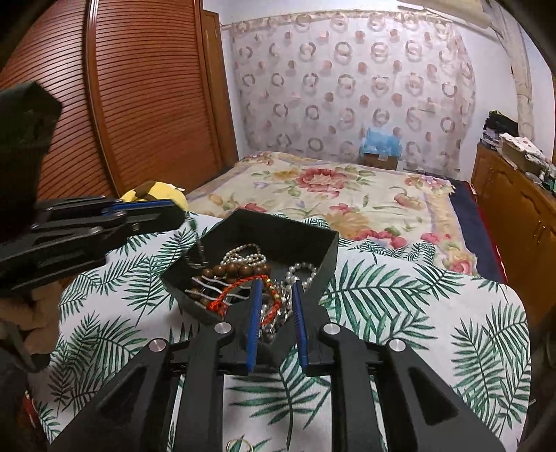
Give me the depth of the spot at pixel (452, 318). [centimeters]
15.3 centimeters
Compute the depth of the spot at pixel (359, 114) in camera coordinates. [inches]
62.9 inches
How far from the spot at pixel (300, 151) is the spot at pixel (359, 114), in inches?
28.0 inches
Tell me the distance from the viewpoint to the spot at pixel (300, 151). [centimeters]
204.2 centimeters
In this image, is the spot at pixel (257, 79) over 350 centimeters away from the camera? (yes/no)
No
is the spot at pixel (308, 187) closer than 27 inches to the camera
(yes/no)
No
